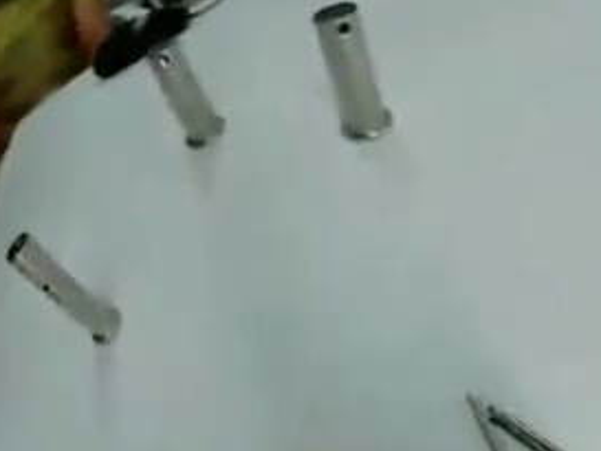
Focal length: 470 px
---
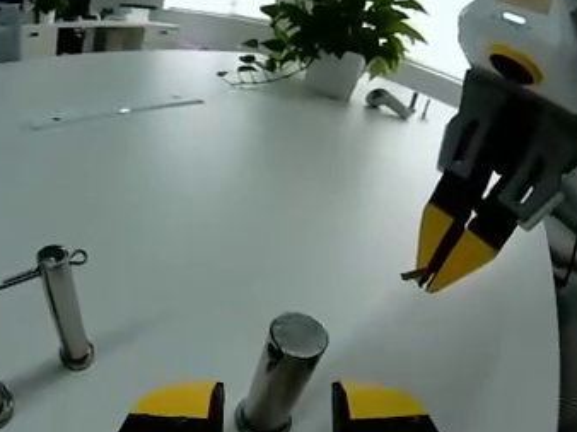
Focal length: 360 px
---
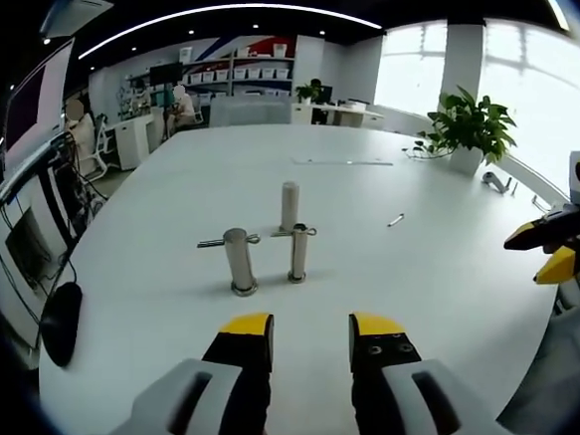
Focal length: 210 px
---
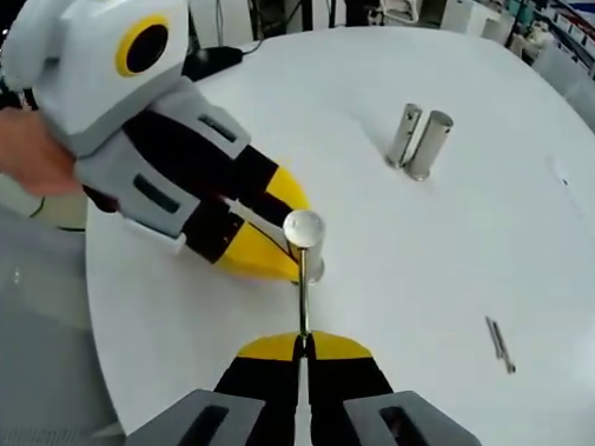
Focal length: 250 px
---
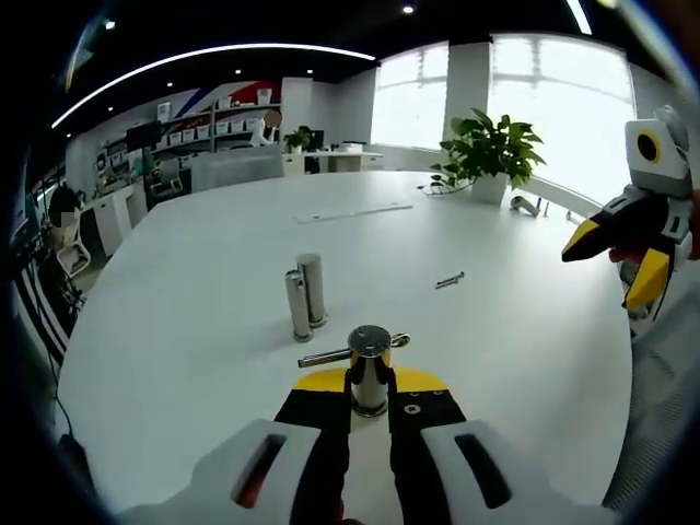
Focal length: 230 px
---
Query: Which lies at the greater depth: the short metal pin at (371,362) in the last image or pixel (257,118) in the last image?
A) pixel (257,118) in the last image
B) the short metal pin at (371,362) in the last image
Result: A
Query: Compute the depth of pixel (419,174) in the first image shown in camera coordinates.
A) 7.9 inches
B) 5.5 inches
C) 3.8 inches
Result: A
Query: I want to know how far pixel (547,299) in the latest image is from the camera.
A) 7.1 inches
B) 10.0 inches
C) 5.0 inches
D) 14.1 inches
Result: B
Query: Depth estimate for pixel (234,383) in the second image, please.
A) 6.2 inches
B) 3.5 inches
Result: A
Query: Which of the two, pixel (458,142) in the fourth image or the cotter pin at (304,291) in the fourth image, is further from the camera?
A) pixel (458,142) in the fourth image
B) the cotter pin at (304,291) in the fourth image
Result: A
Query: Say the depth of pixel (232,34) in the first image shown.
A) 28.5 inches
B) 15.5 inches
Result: B
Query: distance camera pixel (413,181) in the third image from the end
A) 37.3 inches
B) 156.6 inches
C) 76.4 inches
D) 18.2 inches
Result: D
